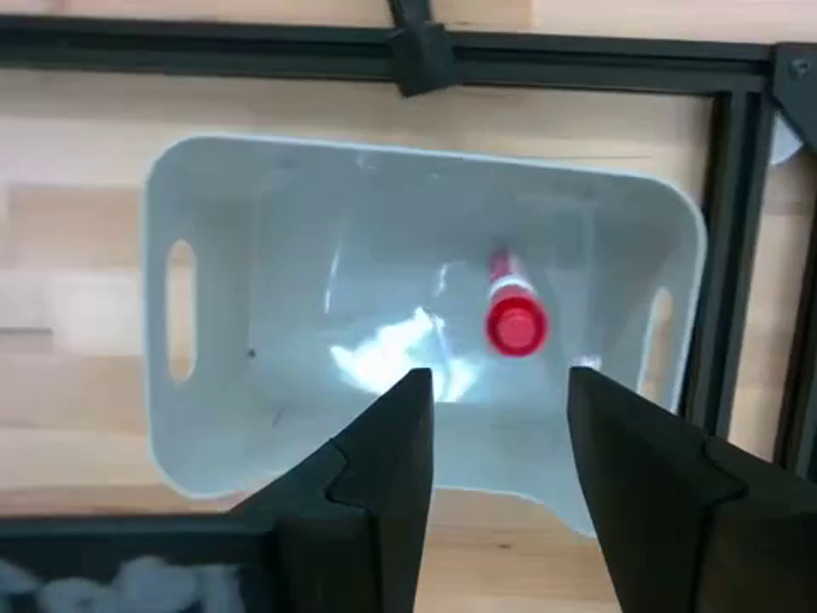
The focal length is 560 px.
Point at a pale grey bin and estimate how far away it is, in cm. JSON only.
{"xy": [225, 203], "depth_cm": 24.2}
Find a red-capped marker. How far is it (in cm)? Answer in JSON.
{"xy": [513, 320], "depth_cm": 15.5}
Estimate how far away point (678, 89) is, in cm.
24.1
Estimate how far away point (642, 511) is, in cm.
7.5
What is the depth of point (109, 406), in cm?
29.5
